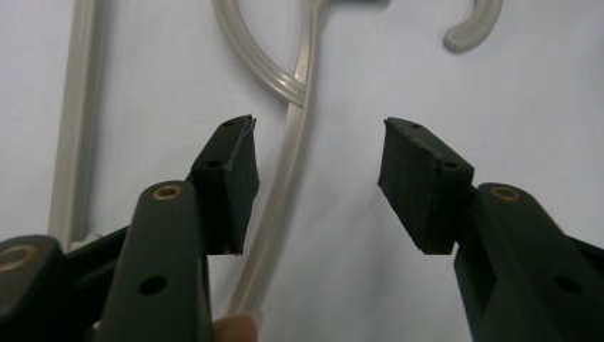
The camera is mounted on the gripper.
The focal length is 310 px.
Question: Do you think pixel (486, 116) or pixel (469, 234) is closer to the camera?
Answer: pixel (469, 234)

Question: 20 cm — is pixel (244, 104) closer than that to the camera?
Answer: Yes

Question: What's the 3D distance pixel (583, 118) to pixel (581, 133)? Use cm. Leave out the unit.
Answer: 0.7

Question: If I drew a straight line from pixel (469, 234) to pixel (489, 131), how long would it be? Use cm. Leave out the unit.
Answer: 8.1

